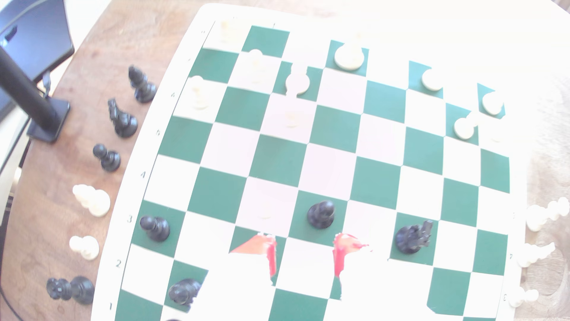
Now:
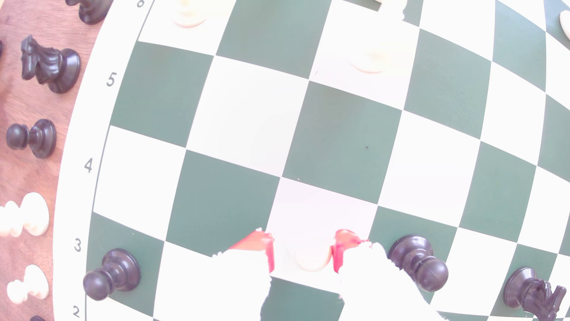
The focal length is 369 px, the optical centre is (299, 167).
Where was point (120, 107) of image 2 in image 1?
[163, 146]
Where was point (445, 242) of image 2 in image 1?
[341, 209]
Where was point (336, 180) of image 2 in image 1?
[275, 178]
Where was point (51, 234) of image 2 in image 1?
[110, 215]
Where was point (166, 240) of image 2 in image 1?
[187, 210]
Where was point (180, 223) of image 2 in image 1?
[195, 202]
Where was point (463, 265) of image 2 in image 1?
[356, 223]
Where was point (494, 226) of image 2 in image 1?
[374, 201]
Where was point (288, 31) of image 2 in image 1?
[250, 110]
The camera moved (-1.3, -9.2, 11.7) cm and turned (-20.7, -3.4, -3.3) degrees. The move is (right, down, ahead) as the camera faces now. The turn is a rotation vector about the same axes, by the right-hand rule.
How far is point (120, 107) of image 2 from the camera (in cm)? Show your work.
Same point in image 1: (163, 146)
Lens distortion: too large to triangulate
Depth ≈ 12.9 cm
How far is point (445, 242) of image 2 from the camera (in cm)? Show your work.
Same point in image 1: (341, 209)
Lens distortion: too large to triangulate
Depth ≈ 13.4 cm
